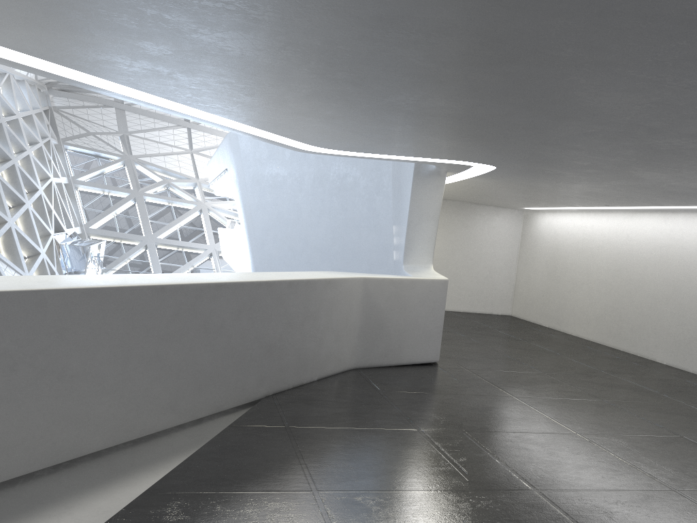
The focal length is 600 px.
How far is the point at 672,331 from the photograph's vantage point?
1491cm

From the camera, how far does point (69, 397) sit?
5729 mm

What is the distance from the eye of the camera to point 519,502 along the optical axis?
593cm

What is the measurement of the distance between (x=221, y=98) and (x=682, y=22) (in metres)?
4.60

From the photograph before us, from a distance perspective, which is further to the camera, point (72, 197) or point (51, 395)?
point (72, 197)

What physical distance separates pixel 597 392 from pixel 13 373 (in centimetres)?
963

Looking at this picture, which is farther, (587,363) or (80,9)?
(587,363)

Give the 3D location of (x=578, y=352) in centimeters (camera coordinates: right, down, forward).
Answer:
(587, 232, 1541)

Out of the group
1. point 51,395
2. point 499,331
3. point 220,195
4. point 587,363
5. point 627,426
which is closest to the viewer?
point 51,395

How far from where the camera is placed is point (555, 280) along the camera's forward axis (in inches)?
773

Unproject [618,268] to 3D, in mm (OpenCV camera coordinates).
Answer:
(7570, 200, 16931)

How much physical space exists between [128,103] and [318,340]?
4697 cm

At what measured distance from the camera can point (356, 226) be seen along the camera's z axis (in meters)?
17.6

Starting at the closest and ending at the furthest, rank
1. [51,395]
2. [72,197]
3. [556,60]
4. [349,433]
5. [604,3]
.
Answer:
1. [604,3]
2. [556,60]
3. [51,395]
4. [349,433]
5. [72,197]

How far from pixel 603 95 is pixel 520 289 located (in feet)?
55.1

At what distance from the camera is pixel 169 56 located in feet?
17.1

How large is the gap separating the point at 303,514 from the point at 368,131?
4.92 m

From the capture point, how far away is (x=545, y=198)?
16.1 meters

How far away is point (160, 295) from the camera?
658cm

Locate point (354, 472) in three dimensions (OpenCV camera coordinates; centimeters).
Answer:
(6, 218, 624)

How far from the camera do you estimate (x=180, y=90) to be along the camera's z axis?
6470 millimetres

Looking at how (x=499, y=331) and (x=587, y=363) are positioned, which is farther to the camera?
(x=499, y=331)

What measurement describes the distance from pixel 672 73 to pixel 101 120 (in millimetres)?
51837
